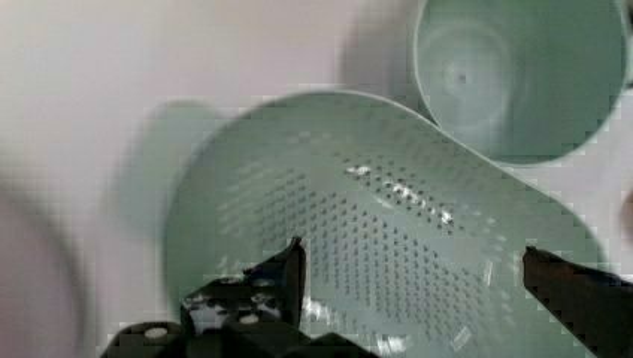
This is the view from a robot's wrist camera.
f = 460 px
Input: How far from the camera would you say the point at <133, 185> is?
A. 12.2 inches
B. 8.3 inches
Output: A.
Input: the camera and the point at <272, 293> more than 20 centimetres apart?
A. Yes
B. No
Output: B.
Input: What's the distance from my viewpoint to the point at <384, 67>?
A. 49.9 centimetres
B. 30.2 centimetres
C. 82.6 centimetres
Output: B.
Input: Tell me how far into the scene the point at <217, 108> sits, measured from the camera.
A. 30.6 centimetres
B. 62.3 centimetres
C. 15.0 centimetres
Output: A.
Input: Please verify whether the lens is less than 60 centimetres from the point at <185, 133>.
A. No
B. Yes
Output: B.
